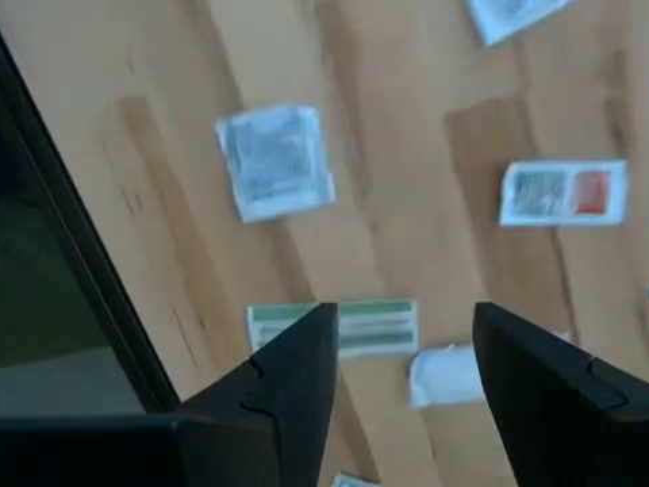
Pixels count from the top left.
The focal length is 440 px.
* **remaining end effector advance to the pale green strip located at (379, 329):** 11 cm.
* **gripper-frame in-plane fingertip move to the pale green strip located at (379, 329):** 1 cm left, 7 cm down.
